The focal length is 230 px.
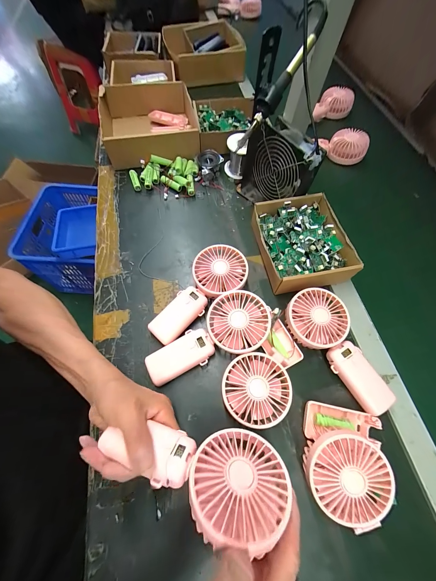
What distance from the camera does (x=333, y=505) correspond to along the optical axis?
0.798 feet

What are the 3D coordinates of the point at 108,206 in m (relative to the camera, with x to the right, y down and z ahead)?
(-0.221, -0.169, 0.459)

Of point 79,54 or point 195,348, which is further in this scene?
point 79,54

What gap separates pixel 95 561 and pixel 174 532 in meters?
0.086

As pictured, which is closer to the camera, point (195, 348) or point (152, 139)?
point (195, 348)

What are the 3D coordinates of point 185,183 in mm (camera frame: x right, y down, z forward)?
(-67, -220, 467)

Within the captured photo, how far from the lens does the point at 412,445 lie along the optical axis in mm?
297

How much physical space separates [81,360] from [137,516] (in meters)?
0.193

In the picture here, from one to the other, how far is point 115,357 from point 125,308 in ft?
0.256

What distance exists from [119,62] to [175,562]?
3.367 feet

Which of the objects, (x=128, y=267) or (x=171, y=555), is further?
(x=128, y=267)

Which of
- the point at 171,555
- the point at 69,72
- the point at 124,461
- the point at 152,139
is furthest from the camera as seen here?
the point at 69,72

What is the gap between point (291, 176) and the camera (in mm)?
401

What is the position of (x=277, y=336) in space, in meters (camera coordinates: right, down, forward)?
(0.091, 0.071, 0.348)

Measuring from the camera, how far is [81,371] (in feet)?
0.910

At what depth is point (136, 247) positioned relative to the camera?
1.386 feet

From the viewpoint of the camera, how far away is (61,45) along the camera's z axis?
116.6 centimetres

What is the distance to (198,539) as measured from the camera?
256 mm

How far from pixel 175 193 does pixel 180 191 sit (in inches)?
0.44

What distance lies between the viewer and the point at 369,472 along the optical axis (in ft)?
0.805

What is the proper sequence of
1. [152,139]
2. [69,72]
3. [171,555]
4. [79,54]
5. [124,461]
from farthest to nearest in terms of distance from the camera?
[69,72]
[79,54]
[152,139]
[171,555]
[124,461]

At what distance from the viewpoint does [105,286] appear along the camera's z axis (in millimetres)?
385

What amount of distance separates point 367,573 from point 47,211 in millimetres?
1397
